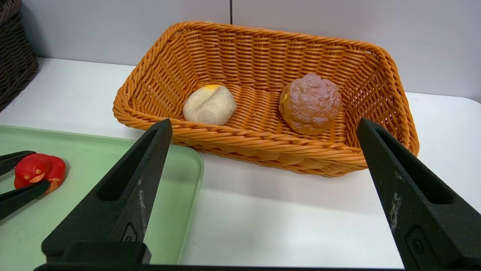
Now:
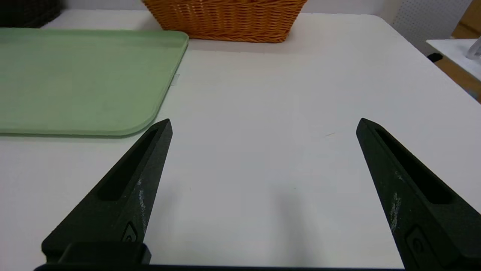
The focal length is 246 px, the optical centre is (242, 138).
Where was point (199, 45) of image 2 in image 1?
[219, 176]
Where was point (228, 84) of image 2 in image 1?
out of view
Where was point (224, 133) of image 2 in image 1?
out of view
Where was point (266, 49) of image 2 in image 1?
[314, 195]
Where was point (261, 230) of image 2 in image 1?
out of view
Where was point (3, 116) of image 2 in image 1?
out of view
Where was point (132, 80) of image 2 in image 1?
out of view
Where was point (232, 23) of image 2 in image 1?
[268, 159]
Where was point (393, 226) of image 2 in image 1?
on the gripper
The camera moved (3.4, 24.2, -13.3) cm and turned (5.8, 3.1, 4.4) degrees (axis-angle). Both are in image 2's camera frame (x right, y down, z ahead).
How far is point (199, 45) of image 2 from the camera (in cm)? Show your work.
Same point in image 1: (219, 176)
Lens distortion: small
Corrected for the turn = (219, 176) rotated by (-5.8, -3.1, -4.4) degrees = (209, 205)
Parallax in y = 205 − 45 = 160 px
Pixels from centre = 205 − 138 = 67 px
Depth = (focal length × move down − pixels from centre × move ahead) / parallax = (246 × 24.2 − 67 × (-13.3)) / 160 = (5953.2 − (-891.1)) / 160 = 6844.3 / 160 = 42.8 cm
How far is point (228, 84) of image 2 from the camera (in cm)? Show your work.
Same point in image 1: out of view, so can't triangulate
Depth by eye ≈ 33.3 cm
